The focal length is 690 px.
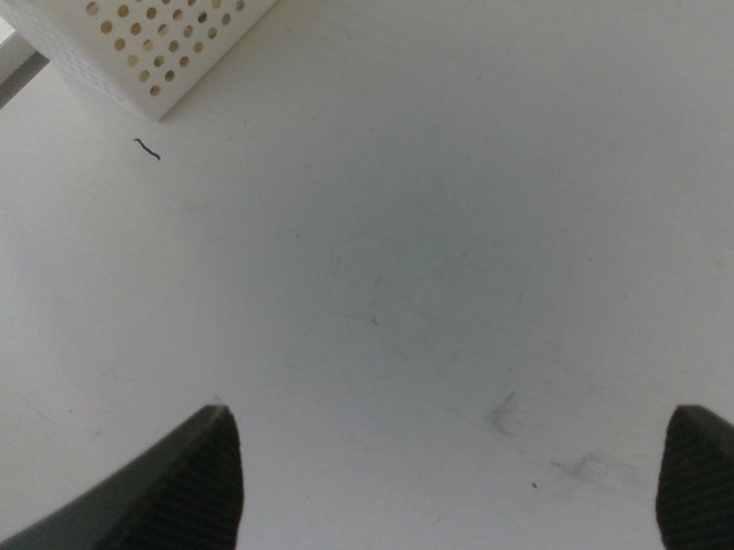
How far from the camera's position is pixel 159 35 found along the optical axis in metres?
0.48

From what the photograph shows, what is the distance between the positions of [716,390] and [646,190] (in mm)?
126

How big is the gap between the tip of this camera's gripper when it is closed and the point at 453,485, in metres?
0.26

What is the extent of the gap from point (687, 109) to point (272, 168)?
274mm

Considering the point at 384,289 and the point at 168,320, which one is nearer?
the point at 384,289

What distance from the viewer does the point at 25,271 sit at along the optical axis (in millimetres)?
500

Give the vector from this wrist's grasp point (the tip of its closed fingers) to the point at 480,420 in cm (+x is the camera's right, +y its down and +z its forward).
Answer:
(4.8, 4.9, 26.0)

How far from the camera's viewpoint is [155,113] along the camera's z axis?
0.52 metres

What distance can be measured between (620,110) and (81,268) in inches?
14.72

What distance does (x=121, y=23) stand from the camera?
0.45m

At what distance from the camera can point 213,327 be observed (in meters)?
0.44

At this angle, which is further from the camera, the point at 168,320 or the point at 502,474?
the point at 168,320

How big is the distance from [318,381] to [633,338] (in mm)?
181

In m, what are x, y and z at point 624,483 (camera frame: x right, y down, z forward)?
(0.131, 0.106, 0.346)

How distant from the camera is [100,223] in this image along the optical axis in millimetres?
501

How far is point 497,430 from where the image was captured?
37.3 centimetres

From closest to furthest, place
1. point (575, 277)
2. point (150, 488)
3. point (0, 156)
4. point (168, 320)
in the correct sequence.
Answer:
point (150, 488) → point (575, 277) → point (168, 320) → point (0, 156)

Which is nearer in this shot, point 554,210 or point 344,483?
point 344,483

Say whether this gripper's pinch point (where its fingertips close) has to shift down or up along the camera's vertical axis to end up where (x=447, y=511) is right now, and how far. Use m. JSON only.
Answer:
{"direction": "down", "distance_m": 0.093}

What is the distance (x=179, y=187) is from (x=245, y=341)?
0.436 feet

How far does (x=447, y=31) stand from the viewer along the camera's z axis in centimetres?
49.7

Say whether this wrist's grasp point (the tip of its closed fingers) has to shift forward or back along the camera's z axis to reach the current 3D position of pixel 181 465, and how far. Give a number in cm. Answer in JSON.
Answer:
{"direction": "back", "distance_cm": 2.3}

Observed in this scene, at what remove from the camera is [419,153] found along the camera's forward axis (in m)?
0.46

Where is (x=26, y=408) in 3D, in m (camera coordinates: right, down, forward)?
(-0.214, 0.084, 0.455)

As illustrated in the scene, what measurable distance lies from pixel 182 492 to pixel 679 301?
1.134 ft

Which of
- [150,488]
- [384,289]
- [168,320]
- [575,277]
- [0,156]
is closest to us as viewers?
[150,488]

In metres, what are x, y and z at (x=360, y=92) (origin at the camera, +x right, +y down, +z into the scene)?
(-0.005, -0.130, 0.492)
